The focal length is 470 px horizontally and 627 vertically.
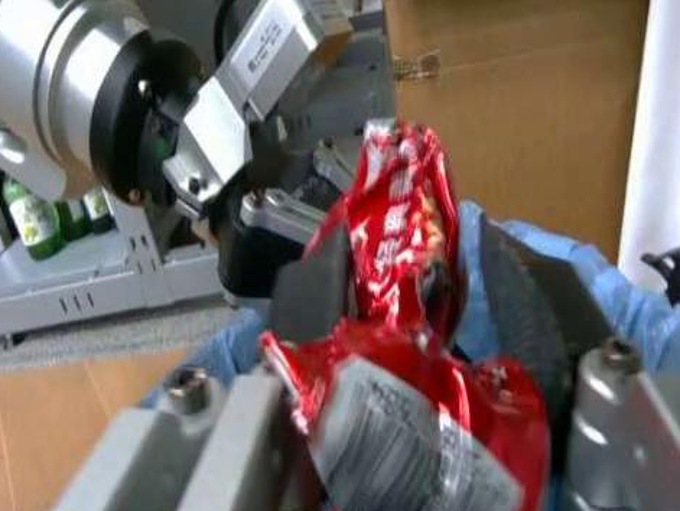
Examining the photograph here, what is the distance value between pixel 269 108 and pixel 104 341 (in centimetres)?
86.0

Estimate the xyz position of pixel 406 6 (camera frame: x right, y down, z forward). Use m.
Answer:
(0.087, -0.243, 0.601)

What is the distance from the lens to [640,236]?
0.505m

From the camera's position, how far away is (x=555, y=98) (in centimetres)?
62.2

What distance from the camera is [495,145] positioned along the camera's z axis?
658 millimetres

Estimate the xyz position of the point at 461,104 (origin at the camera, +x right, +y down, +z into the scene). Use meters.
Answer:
(0.171, -0.158, 0.644)

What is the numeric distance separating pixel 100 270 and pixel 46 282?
0.127 m

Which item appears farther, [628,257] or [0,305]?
[0,305]

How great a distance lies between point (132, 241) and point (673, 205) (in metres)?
0.892

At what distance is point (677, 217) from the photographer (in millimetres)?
477

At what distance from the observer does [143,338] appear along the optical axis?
0.946m

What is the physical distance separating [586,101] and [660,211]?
180 millimetres

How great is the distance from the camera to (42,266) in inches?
41.58

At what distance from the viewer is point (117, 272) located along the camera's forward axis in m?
0.968

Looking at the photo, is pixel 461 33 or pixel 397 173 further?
pixel 461 33

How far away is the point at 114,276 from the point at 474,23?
772mm

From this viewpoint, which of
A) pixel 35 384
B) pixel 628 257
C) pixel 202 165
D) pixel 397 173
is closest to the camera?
pixel 397 173

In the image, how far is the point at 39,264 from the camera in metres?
1.067

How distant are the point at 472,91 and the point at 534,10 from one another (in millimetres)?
108

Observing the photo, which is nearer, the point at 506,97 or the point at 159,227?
the point at 506,97

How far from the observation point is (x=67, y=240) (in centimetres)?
110.2

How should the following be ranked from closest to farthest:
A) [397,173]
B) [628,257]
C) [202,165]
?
[397,173], [202,165], [628,257]

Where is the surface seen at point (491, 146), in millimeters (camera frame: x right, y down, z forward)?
(219, -118, 660)
